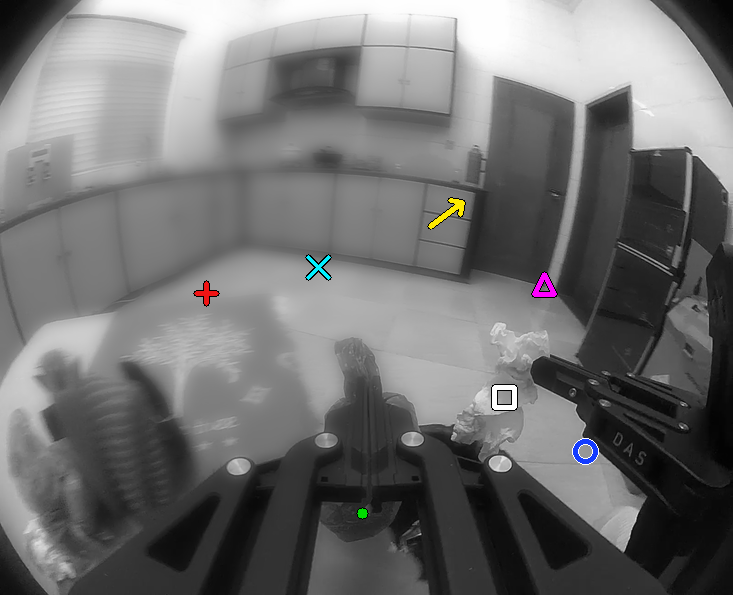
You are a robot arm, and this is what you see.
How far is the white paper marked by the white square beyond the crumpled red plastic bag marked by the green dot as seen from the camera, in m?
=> 0.07 m
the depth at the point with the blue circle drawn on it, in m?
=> 0.73 m
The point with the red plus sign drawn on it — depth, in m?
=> 1.60 m
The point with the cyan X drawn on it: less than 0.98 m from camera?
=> no
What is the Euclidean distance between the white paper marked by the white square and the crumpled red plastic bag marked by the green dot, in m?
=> 0.12 m
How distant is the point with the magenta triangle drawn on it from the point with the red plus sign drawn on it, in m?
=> 2.97 m
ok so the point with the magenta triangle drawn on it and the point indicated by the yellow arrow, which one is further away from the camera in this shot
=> the point with the magenta triangle drawn on it
